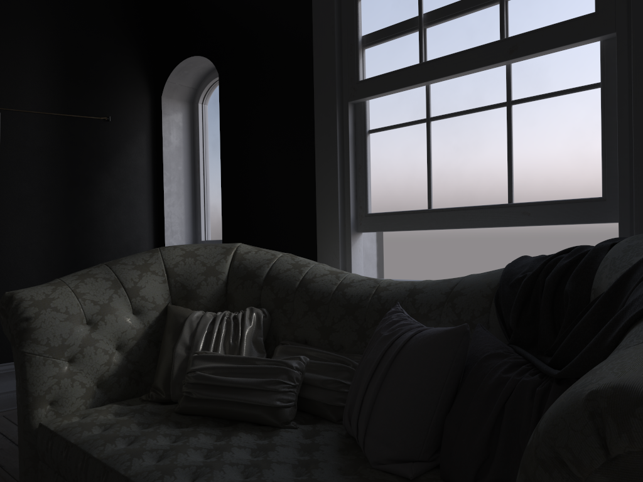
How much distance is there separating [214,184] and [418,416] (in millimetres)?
3539

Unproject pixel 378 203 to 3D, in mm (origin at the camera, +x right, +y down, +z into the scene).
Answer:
(313, -264, 3034)

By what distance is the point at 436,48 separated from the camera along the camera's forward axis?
2.69 metres

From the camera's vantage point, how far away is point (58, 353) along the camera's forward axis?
2363 mm

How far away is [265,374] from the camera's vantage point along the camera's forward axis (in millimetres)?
2111

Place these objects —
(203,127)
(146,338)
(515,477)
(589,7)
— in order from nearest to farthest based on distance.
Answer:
(515,477)
(589,7)
(146,338)
(203,127)

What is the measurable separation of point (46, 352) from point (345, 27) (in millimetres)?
2223

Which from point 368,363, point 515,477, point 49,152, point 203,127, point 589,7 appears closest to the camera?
point 515,477

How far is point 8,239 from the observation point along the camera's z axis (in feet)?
12.9

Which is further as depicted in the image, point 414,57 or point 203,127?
point 203,127

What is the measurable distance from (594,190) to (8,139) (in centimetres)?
376

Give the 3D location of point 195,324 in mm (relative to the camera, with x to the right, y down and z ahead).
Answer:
(-570, 329, 2522)

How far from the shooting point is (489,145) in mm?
2570

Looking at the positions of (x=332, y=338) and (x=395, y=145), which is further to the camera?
(x=395, y=145)

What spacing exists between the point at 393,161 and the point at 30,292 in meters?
1.86

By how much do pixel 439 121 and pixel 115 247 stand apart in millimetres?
2903

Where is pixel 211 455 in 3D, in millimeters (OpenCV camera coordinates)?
(-356, 663, 1810)

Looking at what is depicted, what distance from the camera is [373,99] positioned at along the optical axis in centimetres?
304

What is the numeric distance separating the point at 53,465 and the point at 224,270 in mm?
1116

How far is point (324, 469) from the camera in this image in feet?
5.39

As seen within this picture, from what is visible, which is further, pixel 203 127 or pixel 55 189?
pixel 203 127

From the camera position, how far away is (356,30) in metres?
3.02

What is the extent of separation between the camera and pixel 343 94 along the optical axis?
3.09 metres
